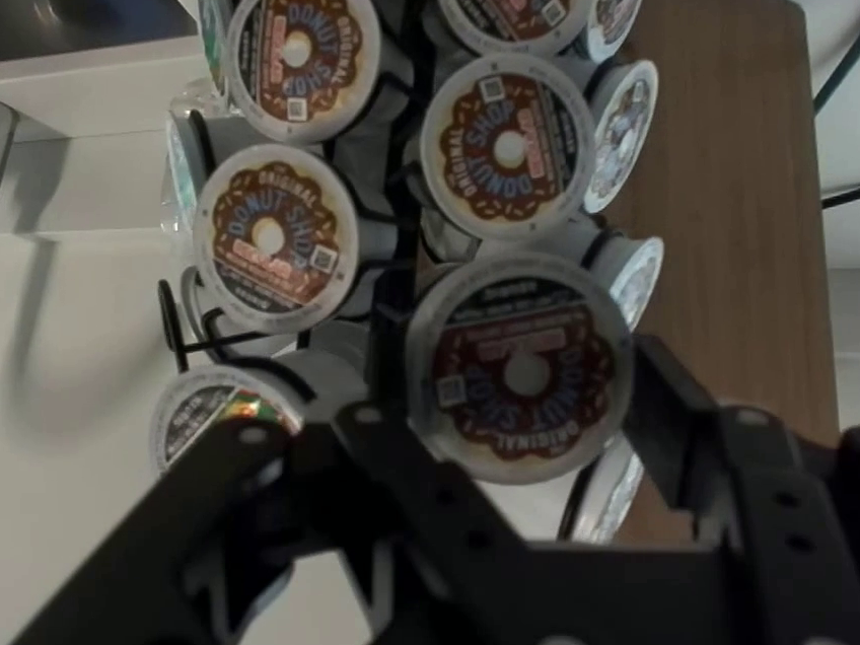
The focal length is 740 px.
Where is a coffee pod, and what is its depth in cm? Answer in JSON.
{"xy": [520, 335], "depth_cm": 15.7}
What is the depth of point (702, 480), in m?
0.13
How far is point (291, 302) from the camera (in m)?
0.18
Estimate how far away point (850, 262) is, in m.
0.88
